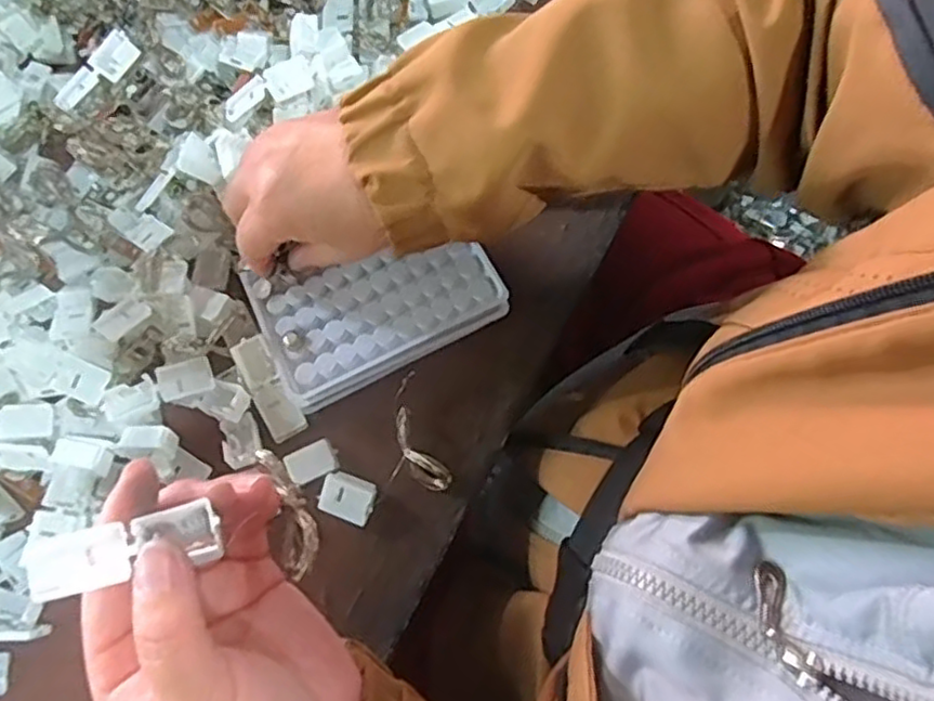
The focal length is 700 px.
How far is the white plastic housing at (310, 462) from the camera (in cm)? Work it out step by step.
Edges: (287, 474), (334, 452)
True size: about 2.8 cm
Size in the image = sqrt((334 - 287)^2 + (474 - 452)^2) = 52 px
Distance from the camera = focal length * true size / size in the image = 700 * 2.8 / 52 = 37.7 cm
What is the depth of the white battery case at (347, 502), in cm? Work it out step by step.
Edges: (321, 487), (373, 509)
True size: about 3.0 cm
Size in the image = sqrt((373 - 321)^2 + (509 - 487)^2) = 56 px
Distance from the camera = focal length * true size / size in the image = 700 * 3.0 / 56 = 37.5 cm
